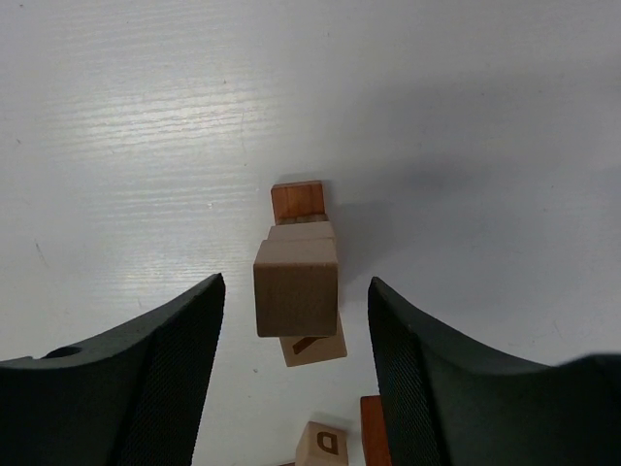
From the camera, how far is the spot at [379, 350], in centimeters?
11.4 centimeters.
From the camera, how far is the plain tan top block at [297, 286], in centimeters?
13.7 centimeters.
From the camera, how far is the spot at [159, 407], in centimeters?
8.6 centimeters.
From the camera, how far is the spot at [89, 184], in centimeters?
23.2 centimeters.
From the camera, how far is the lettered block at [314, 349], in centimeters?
17.8 centimeters.
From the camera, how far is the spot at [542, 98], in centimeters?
21.7 centimeters.
